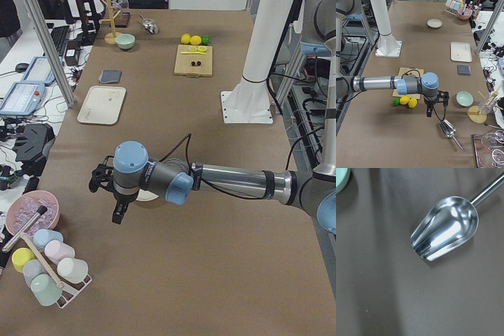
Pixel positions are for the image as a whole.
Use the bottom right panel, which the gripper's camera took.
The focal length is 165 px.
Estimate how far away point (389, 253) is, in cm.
36.2
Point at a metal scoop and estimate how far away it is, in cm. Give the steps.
Position in the image: (446, 228)
Edge pixels: (447, 197), (477, 227)
Span in the image = sqrt((477 - 447)**2 + (227 - 197)**2) = 42 px
Actual span ~ 8.4 cm
Distance = focal length * actual span / span in the image = 165 * 8.4 / 42 = 33.0 cm
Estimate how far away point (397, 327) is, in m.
0.351
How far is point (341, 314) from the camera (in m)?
0.354
